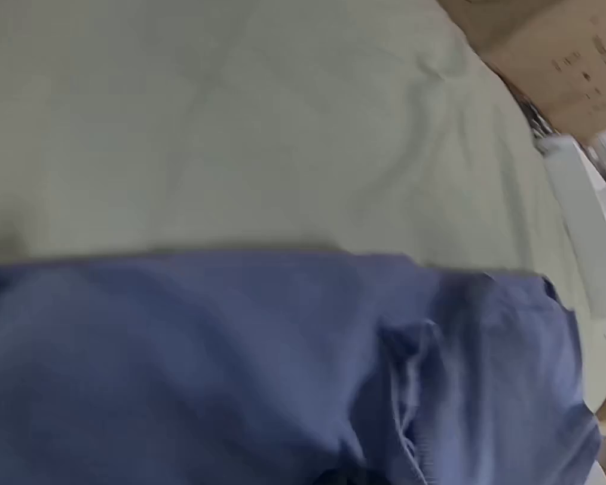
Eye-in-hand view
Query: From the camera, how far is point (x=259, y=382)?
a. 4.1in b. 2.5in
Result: a.
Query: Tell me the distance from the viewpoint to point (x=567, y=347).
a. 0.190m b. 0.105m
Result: a.
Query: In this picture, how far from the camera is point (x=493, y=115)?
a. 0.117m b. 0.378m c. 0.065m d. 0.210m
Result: b.
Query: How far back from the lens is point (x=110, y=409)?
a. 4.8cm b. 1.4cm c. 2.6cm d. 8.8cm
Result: d.
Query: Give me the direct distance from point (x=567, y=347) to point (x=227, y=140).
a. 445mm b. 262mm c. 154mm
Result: b.
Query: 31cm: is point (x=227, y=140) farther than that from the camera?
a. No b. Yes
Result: a.
